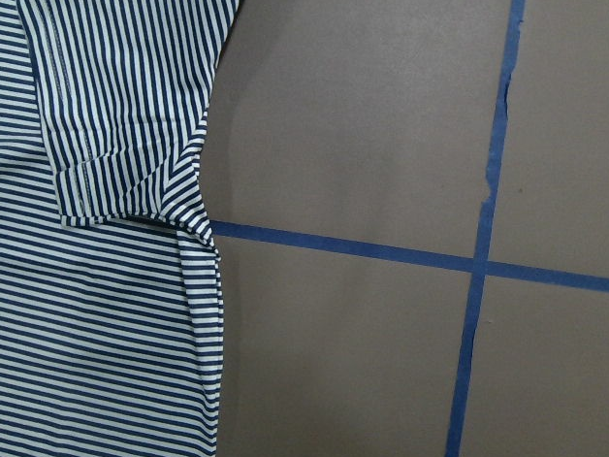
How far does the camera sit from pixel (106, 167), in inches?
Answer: ~11.8 inches
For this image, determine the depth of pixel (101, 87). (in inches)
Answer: ~12.1 inches
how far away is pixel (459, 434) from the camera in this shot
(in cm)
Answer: ~31.3 centimeters
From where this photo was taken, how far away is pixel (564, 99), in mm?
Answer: ~319 millimeters
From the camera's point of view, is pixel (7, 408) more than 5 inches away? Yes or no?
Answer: yes
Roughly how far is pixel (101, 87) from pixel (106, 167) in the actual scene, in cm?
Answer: ~5.7 centimeters
